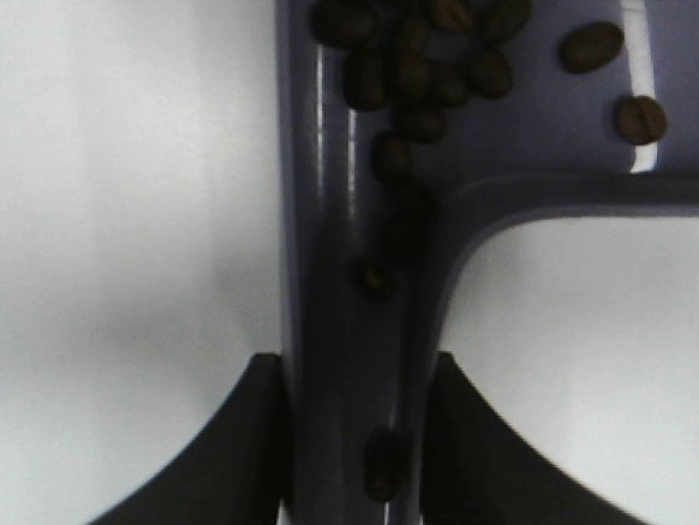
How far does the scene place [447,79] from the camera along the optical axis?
0.107m

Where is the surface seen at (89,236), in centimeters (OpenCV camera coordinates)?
(-5.5, -0.6, 12.6)

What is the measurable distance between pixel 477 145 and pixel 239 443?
0.228 ft

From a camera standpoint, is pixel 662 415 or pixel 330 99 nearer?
pixel 330 99

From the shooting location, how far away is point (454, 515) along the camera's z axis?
8.6cm

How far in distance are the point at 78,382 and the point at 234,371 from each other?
0.116 ft

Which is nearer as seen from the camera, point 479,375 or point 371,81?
point 371,81

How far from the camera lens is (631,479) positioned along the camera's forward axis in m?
0.156

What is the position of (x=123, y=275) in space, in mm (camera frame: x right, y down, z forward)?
(-49, 3, 129)

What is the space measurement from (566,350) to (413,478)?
47 mm

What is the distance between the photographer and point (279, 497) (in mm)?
107

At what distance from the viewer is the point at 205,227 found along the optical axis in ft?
0.417

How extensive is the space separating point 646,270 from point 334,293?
0.243ft

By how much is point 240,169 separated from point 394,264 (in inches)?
1.49

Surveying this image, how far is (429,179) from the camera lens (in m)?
0.115

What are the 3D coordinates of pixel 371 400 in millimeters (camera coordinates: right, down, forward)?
(5, 29, 125)

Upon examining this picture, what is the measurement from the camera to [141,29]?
0.114m

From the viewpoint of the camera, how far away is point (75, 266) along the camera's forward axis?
128 millimetres

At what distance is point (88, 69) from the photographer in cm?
11.5
